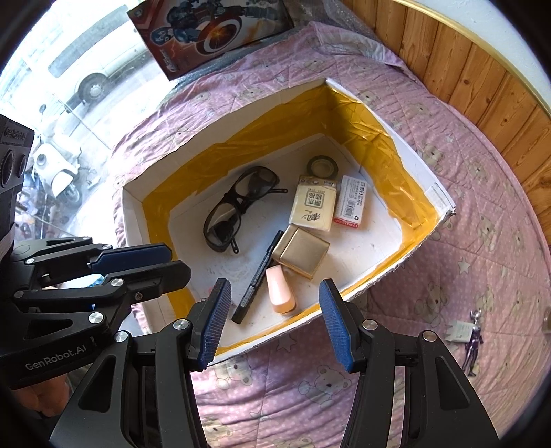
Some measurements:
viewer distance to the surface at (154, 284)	103 mm
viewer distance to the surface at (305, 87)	229 mm
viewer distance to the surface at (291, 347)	242 mm
